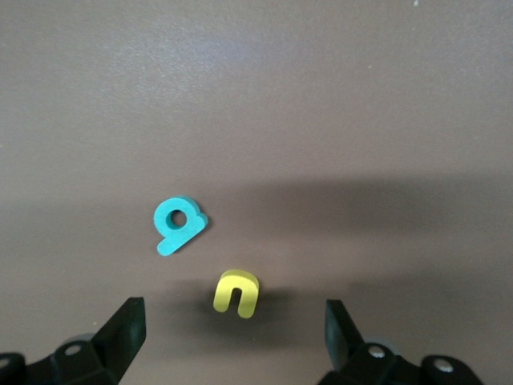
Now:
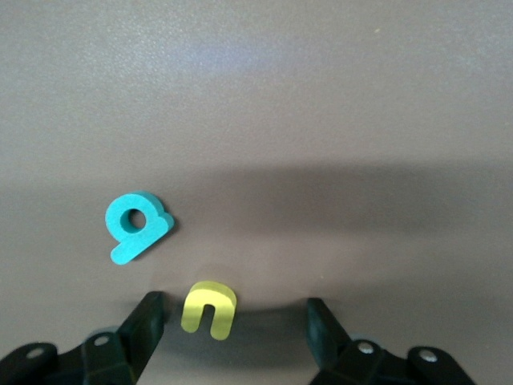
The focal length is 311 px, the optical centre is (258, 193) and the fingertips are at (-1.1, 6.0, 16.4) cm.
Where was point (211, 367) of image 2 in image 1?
[236, 343]
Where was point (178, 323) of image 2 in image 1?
[210, 304]
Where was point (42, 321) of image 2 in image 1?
[97, 306]
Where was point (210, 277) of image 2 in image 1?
[238, 265]
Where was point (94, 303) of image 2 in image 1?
[141, 289]
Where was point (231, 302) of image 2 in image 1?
[255, 286]
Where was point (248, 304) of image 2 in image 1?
[270, 288]
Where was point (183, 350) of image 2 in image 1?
[213, 328]
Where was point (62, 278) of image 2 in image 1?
[114, 269]
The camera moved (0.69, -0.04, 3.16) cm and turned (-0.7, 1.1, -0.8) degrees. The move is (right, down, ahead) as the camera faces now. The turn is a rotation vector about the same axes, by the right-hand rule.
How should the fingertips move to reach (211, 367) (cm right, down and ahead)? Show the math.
Match in image 1: (236, 343)
Lens distortion: small
With the camera's turn undone = (236, 343) rotated by (0.7, -1.1, 0.8) degrees = (228, 338)
Shift in y = 338 - 367 = -29 px
Pixels from centre = 338 - 193 = 145 px
Depth = (focal length * move down - pixels from centre * move ahead) / shift = (311 * (-0.04) - 145 * 3.16) / (-29) = (-12.44 - 458.2) / (-29) = -470.64 / (-29) = 16.2 cm
Right of the camera = (x - centre x) * depth / focal length = (211 - 258) * 16.2 / 311 = -2.4 cm
Down from the camera = (y - centre y) * depth / focal length = (367 - 193) * 16.2 / 311 = 9.1 cm
From the fingertips = (right, down, depth) - fingertips = (-2.4, 9.1, 16.2) - (-1.1, 6.0, 16.4) = (-1.3, 3.1, -0.2) cm
Is that point where the fingertips would close? no
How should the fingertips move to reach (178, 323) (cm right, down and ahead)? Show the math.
Match in image 1: (210, 304)
Lens distortion: small
With the camera's turn undone = (210, 304) rotated by (0.7, -1.1, 0.8) degrees = (203, 299)
Shift in x = 203 - 178 = 25 px
Pixels from centre = 203 - 258 = -55 px
Depth = (focal length * move right - pixels from centre * move ahead) / shift = (311 * 0.69 - (-55) * 3.16) / 25 = (214.59 - (-173.8)) / 25 = 388.39 / 25 = 15.5 cm
Right of the camera = (x - centre x) * depth / focal length = (178 - 258) * 15.5 / 311 = -4.0 cm
Down from the camera = (y - centre y) * depth / focal length = (323 - 193) * 15.5 / 311 = 6.5 cm
From the fingertips = (right, down, depth) - fingertips = (-4.0, 6.5, 15.5) - (-1.1, 6.0, 16.4) = (-2.9, 0.5, -0.9) cm
Is that point where the fingertips would close? maybe
